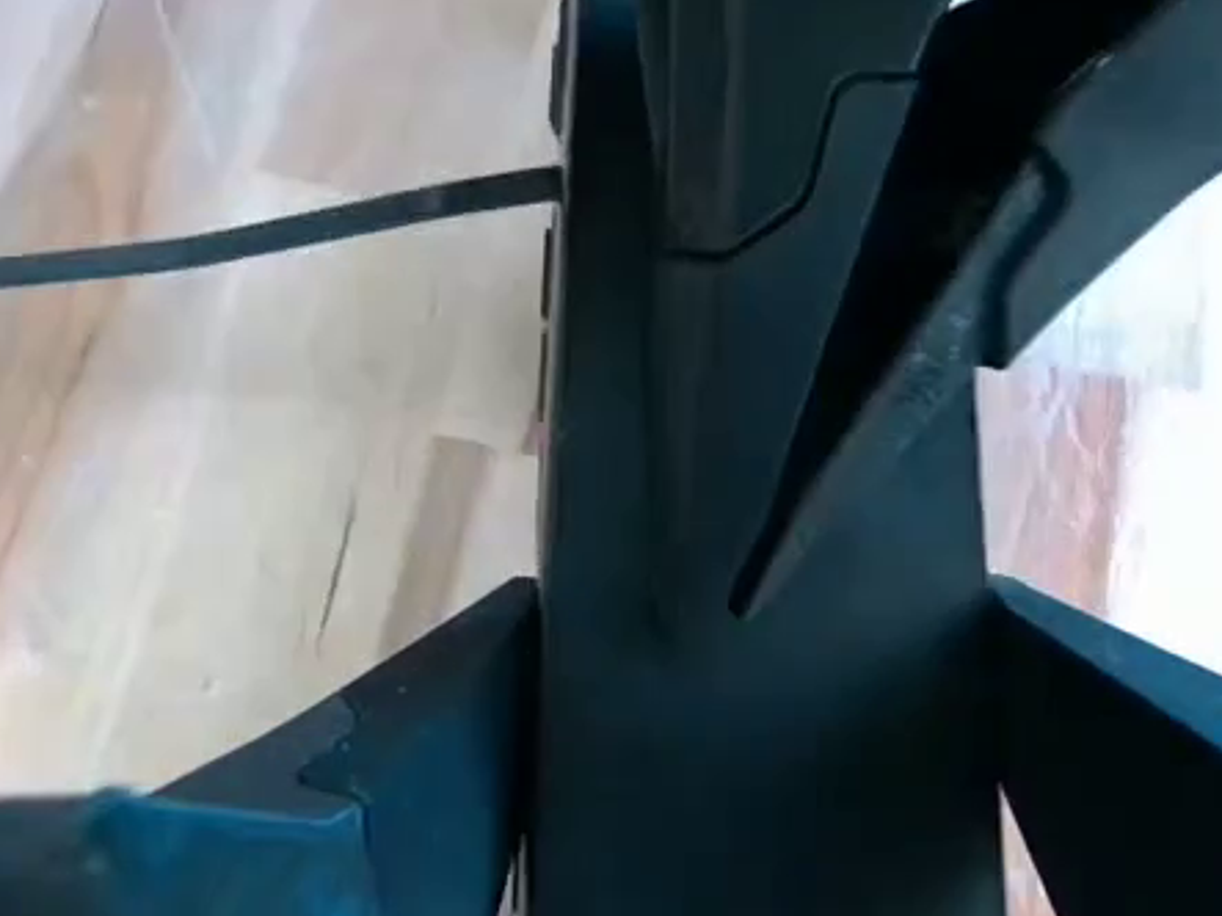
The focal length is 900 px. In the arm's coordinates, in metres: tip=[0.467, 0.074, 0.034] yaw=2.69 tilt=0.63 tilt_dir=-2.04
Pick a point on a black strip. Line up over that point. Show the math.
Black strip: pixel (514, 188)
Where the gripper would land: (772, 618)
Error right in the image ≈ -0.042 m
Error up in the image ≈ 0.085 m
Image right, in the arm's axes = (cos(yaw), sin(yaw)) = (cos(2.69), sin(2.69)) = (-0.900, 0.436)
Image up, in the arm's axes = (-sin(yaw), cos(yaw)) = (-0.436, -0.900)
Move = error right * image right + error up * image up = -0.042 * (-0.900, 0.436) + 0.085 * (-0.436, -0.900) = (0.001, -0.095) m
Goal = tip + move = (0.467, 0.074) + (0.001, -0.095) = (0.468, -0.021) m
Distance to move = sqrt(0.001^2 + (-0.095)^2) = 0.095 m
Lined up to begin with (within 0.02 m)? 0.095 >= 0.02, so no
